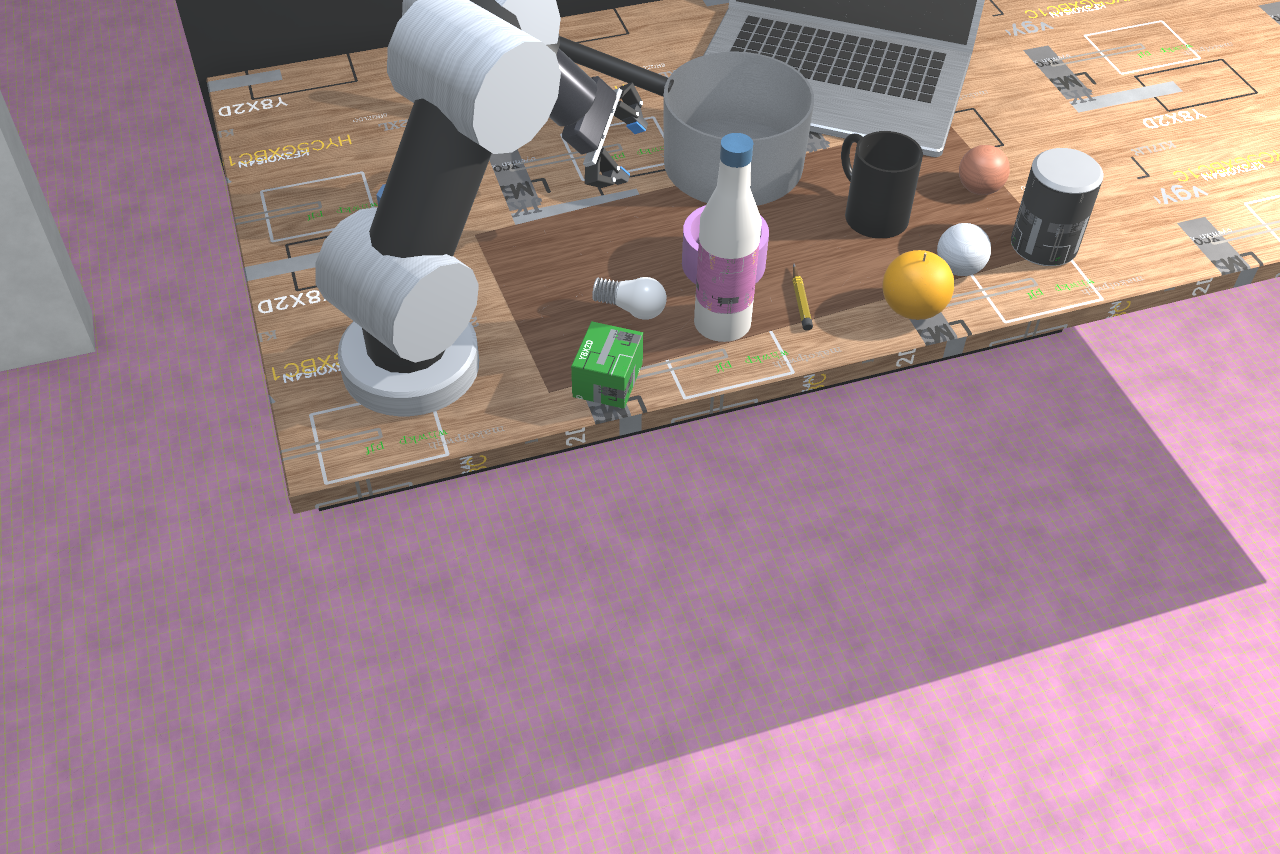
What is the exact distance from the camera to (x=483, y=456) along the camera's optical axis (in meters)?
1.299

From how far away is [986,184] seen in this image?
151.5 cm

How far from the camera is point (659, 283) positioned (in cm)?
139.2

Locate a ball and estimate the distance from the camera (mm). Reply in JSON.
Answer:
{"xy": [964, 249], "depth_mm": 1418}

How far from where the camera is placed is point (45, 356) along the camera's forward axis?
8.438ft

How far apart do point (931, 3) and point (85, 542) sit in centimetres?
163.5

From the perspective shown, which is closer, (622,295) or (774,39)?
(622,295)

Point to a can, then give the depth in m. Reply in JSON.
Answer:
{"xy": [1056, 206], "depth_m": 1.406}

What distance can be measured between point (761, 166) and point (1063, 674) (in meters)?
1.108

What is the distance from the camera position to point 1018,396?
255.7 cm

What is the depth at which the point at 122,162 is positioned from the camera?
2.988 meters

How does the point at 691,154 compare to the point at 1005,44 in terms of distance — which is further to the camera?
the point at 1005,44

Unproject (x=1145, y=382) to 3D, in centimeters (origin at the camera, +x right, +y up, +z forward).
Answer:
(97.6, 8.6, 258.5)

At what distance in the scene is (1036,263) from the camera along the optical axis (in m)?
1.468

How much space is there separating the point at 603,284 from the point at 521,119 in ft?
0.823

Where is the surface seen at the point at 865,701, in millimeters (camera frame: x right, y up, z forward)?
(358, -436, 2126)

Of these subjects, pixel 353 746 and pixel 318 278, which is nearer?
pixel 318 278

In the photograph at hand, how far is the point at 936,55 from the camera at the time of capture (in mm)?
1710

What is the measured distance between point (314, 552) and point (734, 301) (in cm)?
120.6
